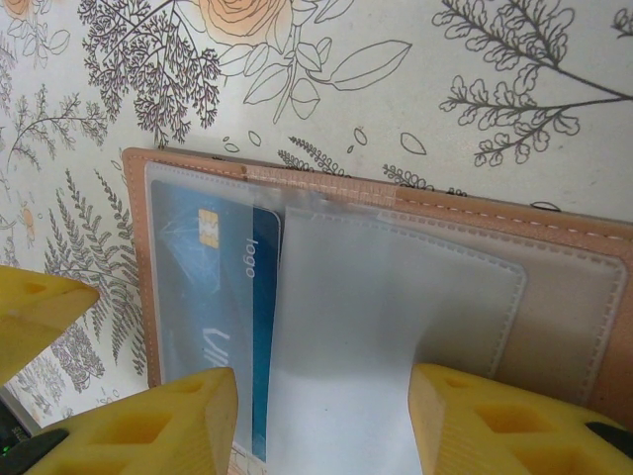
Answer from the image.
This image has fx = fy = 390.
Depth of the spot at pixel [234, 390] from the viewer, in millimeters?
That's 92 millimeters.
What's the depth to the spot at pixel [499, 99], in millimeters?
Close to 73 millimeters.
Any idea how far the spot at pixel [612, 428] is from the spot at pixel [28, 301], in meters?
Just about 0.149 meters.
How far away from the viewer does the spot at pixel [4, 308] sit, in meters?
It's 0.115 meters away.
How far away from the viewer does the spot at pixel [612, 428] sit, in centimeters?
6.1 centimeters or so.
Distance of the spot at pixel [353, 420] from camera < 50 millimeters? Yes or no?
no
